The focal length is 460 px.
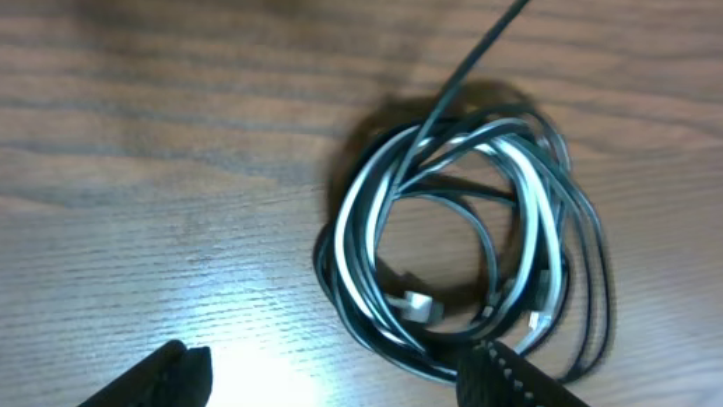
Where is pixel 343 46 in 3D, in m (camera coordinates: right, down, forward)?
(-0.008, -0.067, 0.194)

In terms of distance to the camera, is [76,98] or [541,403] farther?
[76,98]

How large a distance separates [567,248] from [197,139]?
0.677 feet

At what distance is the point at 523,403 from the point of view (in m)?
0.077

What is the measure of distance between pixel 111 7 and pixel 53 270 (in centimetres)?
10.2

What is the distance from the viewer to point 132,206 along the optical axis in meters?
0.175

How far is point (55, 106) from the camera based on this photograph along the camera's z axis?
159 millimetres

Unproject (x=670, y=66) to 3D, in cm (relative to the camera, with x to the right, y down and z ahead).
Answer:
(17.3, -7.7, 26.4)

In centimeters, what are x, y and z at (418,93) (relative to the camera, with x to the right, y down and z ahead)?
(2.6, -5.1, 21.0)

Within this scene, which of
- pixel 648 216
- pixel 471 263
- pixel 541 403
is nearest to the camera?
pixel 541 403

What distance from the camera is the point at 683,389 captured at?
33.1cm

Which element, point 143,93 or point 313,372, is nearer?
point 143,93

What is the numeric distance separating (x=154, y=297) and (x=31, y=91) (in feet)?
0.296

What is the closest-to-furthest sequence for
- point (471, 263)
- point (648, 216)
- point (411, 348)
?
1. point (411, 348)
2. point (471, 263)
3. point (648, 216)

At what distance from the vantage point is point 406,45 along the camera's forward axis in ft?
0.669

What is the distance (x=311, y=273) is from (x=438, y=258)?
6.7cm

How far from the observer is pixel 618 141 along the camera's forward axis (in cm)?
26.1

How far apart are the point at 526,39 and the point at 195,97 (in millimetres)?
159

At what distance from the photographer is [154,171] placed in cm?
17.5

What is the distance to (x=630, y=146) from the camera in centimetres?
26.5

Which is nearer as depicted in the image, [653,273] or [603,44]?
[603,44]

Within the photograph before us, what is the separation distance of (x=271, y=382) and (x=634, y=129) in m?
0.239

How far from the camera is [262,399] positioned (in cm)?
21.3
